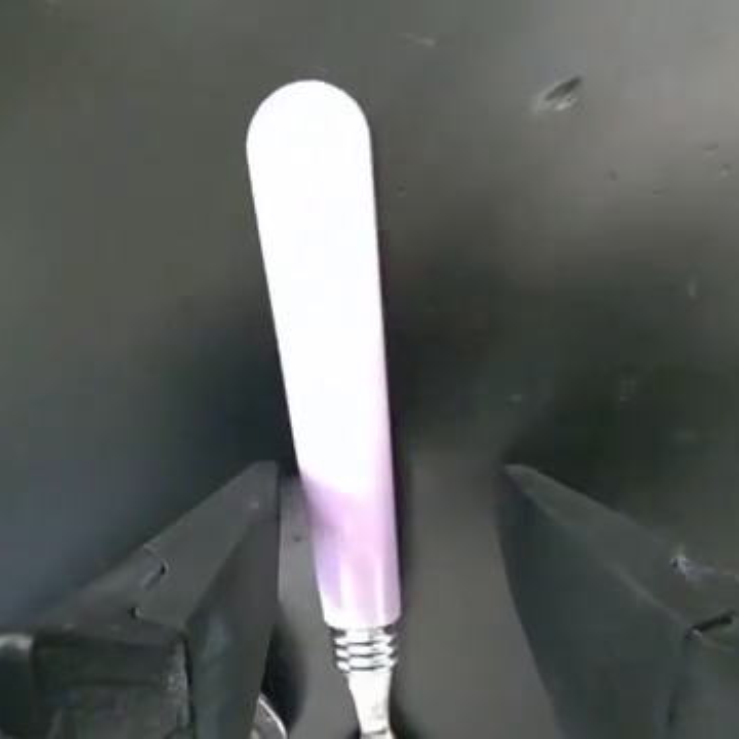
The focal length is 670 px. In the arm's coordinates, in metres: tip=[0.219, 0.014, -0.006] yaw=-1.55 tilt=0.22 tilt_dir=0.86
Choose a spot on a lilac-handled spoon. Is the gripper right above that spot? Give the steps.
Lilac-handled spoon: pixel (335, 370)
Going straight down, the gripper lands at: (391, 491)
Offset right in the picture ≈ -0.008 m
Offset up in the picture ≈ 0.022 m
Picture right, in the arm's axes = (cos(yaw), sin(yaw)) = (cos(-1.55), sin(-1.55)) = (0.021, -1.000)
Picture up, in the arm's axes = (-sin(yaw), cos(yaw)) = (1.000, 0.021)
Move = offset right × picture right + offset up × picture up = -0.008 × (0.021, -1.000) + 0.022 × (1.000, 0.021) = (0.022, 0.008) m
Goal = tip + move = (0.219, 0.014) + (0.022, 0.008) = (0.241, 0.022) m
Distance to move = √(0.022² + 0.008²) = 0.023 m
Lined up (within 0.02 m)? 0.023 ≥ 0.02, so no
